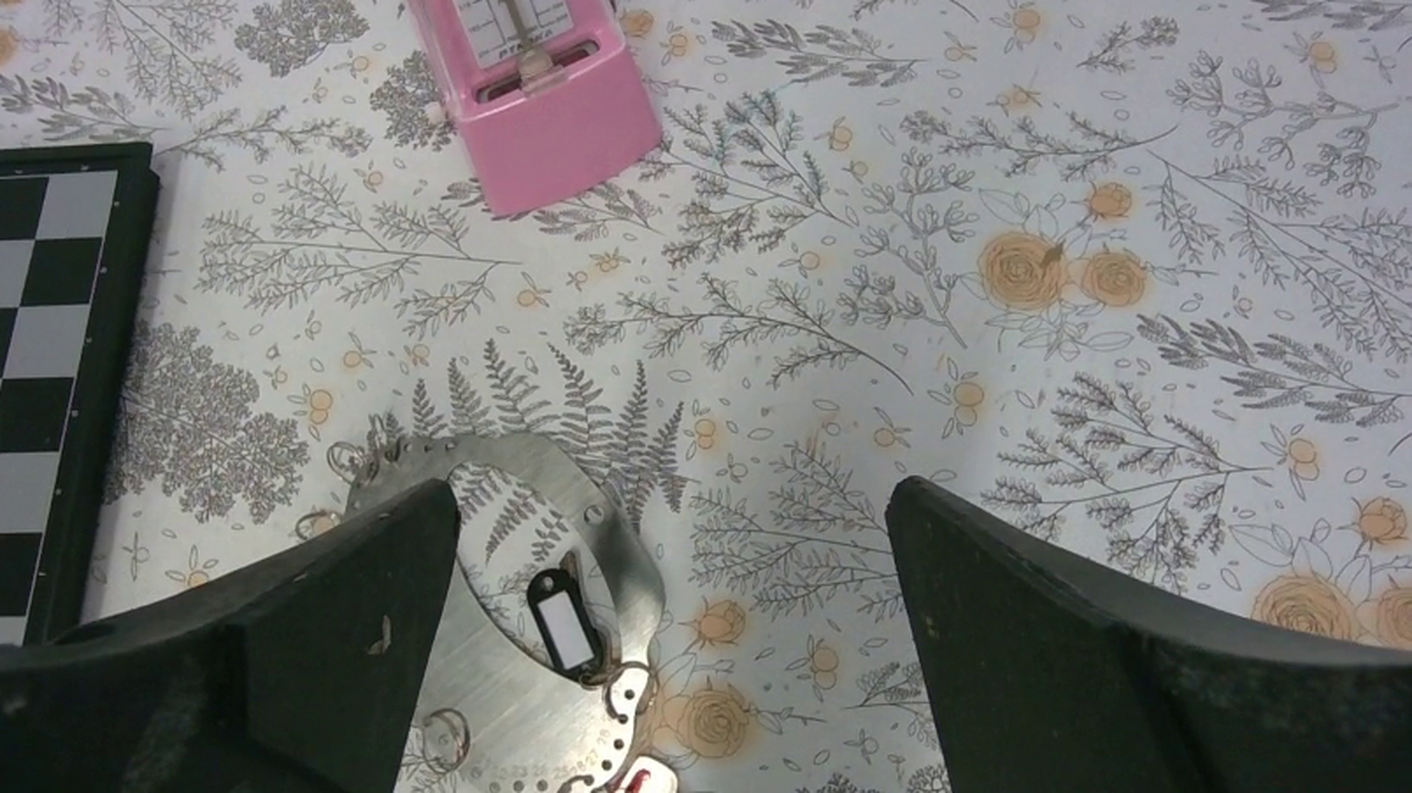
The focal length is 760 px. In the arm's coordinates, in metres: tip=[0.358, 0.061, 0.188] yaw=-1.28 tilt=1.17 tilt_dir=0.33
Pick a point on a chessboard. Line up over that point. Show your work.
Chessboard: pixel (35, 213)
Where the gripper would land: (711, 566)
Gap right in the picture ≈ -0.331 m
Gap up in the picture ≈ 0.171 m
Picture right, in the arm's axes = (cos(yaw), sin(yaw)) = (cos(-1.28), sin(-1.28)) = (0.287, -0.958)
Picture up, in the arm's axes = (-sin(yaw), cos(yaw)) = (0.958, 0.287)
Move = gap right × picture right + gap up × picture up = -0.331 × (0.287, -0.958) + 0.171 × (0.958, 0.287) = (0.069, 0.366) m
Goal = tip + move = (0.358, 0.061) + (0.069, 0.366) = (0.427, 0.427) m
Length of the move = √(0.069² + 0.366²) = 0.372 m
Already lined up (within 0.02 m)? 0.372 ≥ 0.02, so no
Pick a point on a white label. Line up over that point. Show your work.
White label: pixel (556, 611)
Where the gripper would land: (711, 566)
Gap right in the picture ≈ -0.065 m
Gap up in the picture ≈ -0.018 m
Picture right, in the arm's axes = (cos(yaw), sin(yaw)) = (cos(-1.28), sin(-1.28)) = (0.287, -0.958)
Picture up, in the arm's axes = (-sin(yaw), cos(yaw)) = (0.958, 0.287)
Move = gap right × picture right + gap up × picture up = -0.065 × (0.287, -0.958) + (-0.018) × (0.958, 0.287) = (-0.036, 0.057) m
Goal = tip + move = (0.358, 0.061) + (-0.036, 0.057) = (0.322, 0.118) m
Length of the move = √((-0.036)² + 0.057²) = 0.067 m
Already lined up (within 0.02 m)? 0.067 ≥ 0.02, so no
